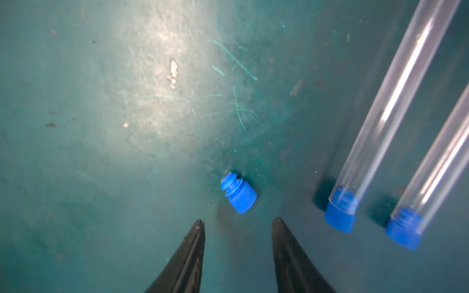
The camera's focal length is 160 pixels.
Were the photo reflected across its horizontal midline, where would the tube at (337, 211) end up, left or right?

right

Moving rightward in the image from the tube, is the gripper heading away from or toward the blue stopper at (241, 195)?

away from

